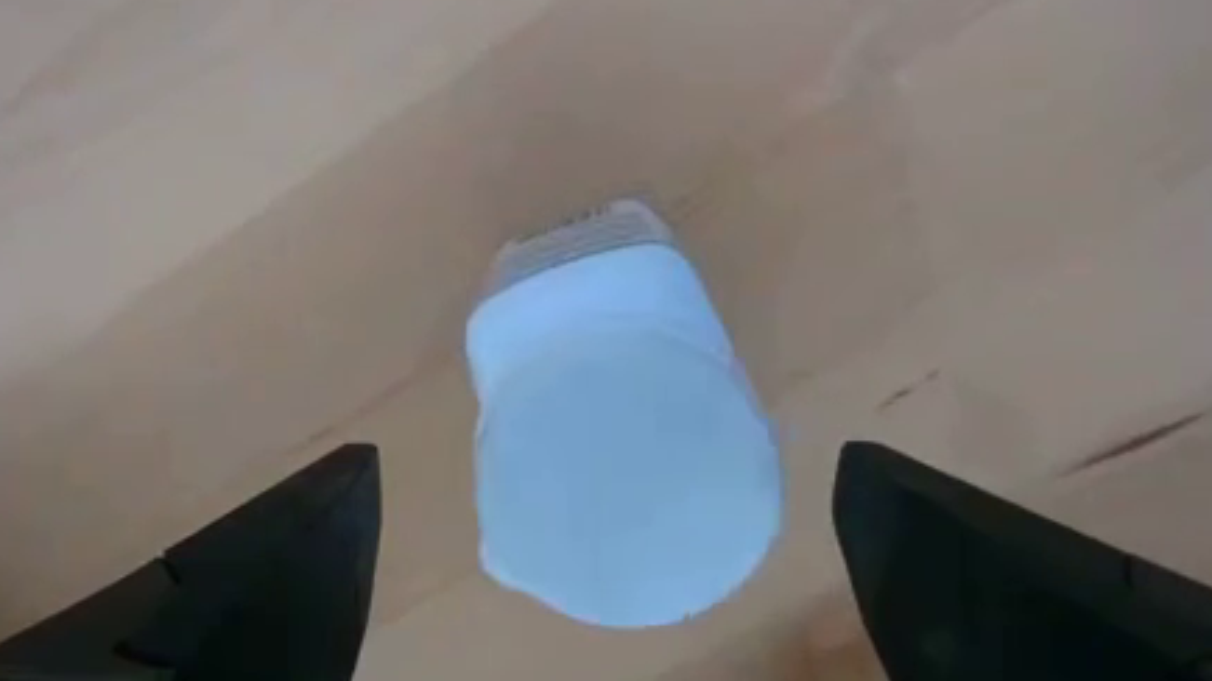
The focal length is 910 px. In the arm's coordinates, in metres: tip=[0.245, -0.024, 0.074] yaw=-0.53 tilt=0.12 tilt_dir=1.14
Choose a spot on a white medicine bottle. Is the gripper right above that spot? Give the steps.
White medicine bottle: at (621, 461)
Where the gripper would land: (600, 480)
Error right in the picture ≈ 0.003 m
Error up in the picture ≈ 0.003 m
Picture right, in the arm's axes = (cos(yaw), sin(yaw)) = (cos(-0.53), sin(-0.53)) = (0.863, -0.506)
Picture up, in the arm's axes = (-sin(yaw), cos(yaw)) = (0.506, 0.863)
Move = error right × picture right + error up × picture up = 0.003 × (0.863, -0.506) + 0.003 × (0.506, 0.863) = (0.004, 0.001) m
Target = tip + move = (0.245, -0.024) + (0.004, 0.001) = (0.249, -0.023) m
Length of the move = √(0.004² + 0.001²) = 0.004 m
Lined up (within 0.02 m)? 0.004 < 0.02, so yes
